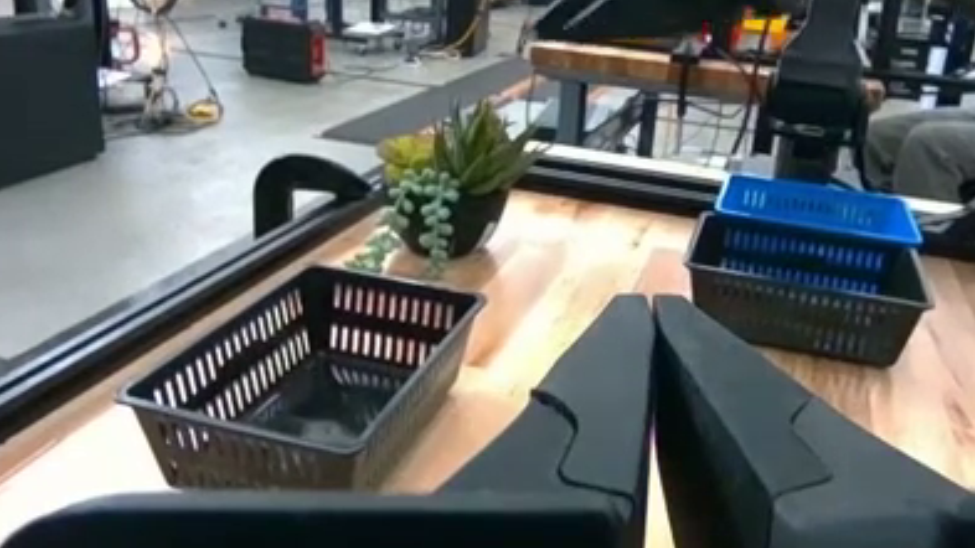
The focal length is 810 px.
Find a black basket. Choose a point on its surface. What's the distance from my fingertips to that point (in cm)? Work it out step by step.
Where the fingertips would meet: pixel (663, 335), depth ≈ 11.0 cm
Black basket: pixel (812, 291), depth ≈ 49.3 cm
Forward = object depth - fingertip depth = 49.3 - 11.0 = 38.3 cm
Right of the fingertips ≈ 12.7 cm
Down from the fingertips ≈ 4.0 cm
Distance = sqrt(forward^2 + right^2 + down^2) = sqrt(38.3^2 + 12.7^2 + 4.0^2) = 40.5 cm
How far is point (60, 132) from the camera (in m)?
2.843
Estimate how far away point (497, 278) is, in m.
0.592
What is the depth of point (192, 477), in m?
0.337
